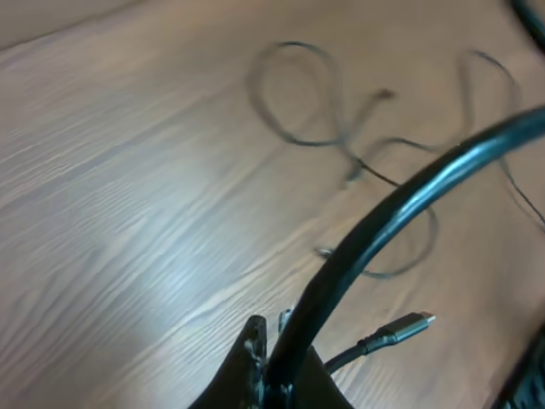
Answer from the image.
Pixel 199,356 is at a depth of 409 mm.
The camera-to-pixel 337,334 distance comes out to 467 mm.
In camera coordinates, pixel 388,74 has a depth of 621 mm.
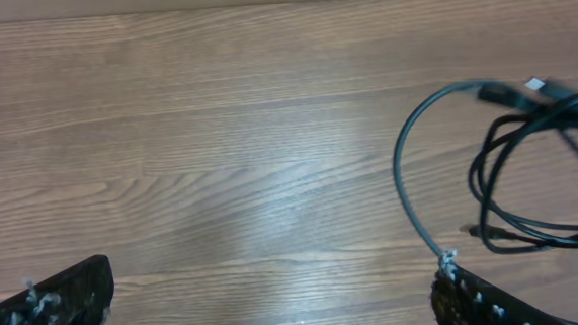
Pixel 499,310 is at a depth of 71 mm.
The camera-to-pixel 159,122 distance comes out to 452 mm.
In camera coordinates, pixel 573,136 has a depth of 505 mm.
